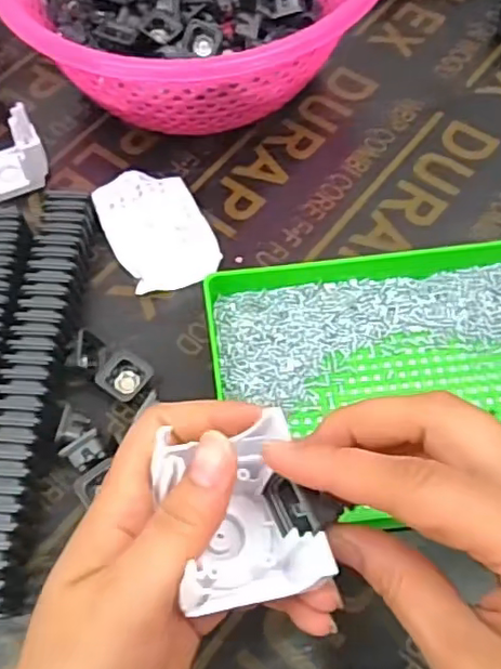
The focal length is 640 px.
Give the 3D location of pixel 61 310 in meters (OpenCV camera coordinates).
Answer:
(-0.111, -0.014, 0.368)

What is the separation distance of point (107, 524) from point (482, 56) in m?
0.46

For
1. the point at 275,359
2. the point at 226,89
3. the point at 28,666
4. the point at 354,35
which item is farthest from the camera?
the point at 354,35

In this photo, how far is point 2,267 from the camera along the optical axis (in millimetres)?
380

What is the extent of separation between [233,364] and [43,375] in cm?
10.5

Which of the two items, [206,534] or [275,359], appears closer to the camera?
[206,534]

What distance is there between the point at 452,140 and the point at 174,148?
7.69 inches

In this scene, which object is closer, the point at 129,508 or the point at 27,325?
the point at 129,508

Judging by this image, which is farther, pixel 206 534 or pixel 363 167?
pixel 363 167

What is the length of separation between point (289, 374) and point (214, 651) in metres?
0.15

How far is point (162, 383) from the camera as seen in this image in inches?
14.85

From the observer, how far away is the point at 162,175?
17.63 inches

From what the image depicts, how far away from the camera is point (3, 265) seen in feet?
1.25

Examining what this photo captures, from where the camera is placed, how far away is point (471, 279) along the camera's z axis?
38.3 cm

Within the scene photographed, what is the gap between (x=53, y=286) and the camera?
1.228 ft

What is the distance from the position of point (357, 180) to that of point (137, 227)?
15.3 centimetres

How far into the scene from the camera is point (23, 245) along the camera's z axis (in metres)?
0.39

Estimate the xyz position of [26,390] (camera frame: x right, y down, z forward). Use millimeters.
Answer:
(-123, 31, 343)

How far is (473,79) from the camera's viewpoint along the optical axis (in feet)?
1.62

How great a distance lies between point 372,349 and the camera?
0.37 meters

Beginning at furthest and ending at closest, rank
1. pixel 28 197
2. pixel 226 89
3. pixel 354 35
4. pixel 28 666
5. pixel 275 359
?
pixel 354 35
pixel 28 197
pixel 226 89
pixel 275 359
pixel 28 666

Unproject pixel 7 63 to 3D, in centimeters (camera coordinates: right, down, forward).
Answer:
(-19.5, -21.6, 51.0)

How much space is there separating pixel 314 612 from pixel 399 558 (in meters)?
0.03
